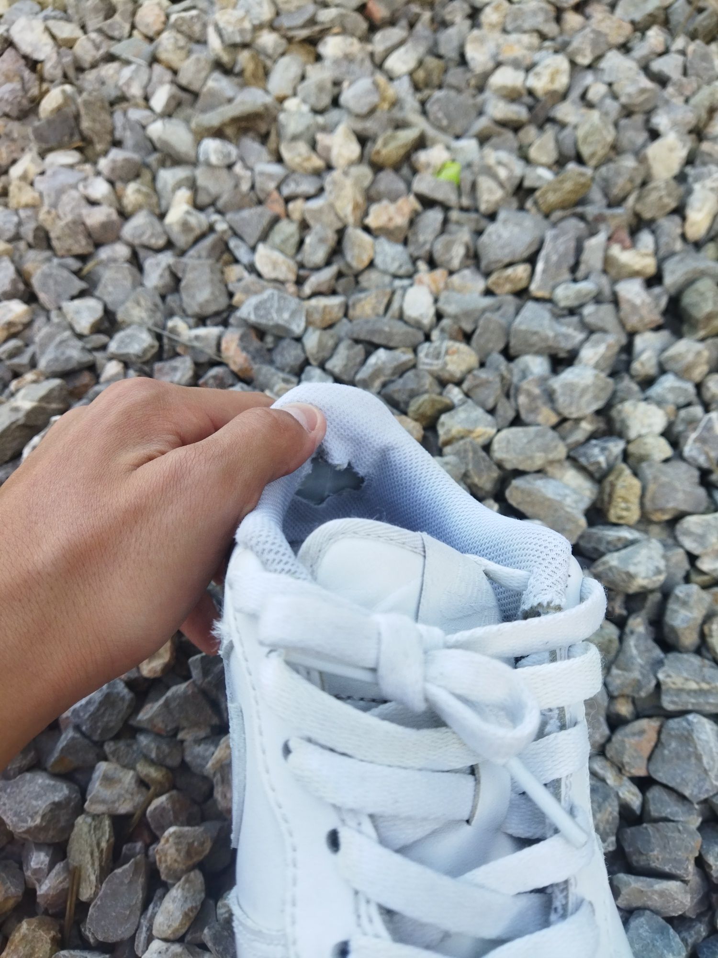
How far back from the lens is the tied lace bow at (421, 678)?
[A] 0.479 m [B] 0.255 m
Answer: [B] 0.255 m
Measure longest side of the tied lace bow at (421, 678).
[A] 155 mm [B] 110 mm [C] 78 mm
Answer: [B] 110 mm
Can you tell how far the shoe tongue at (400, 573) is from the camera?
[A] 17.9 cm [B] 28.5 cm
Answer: [B] 28.5 cm
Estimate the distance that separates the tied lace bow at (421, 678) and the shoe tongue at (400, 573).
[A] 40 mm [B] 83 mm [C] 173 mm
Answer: [A] 40 mm
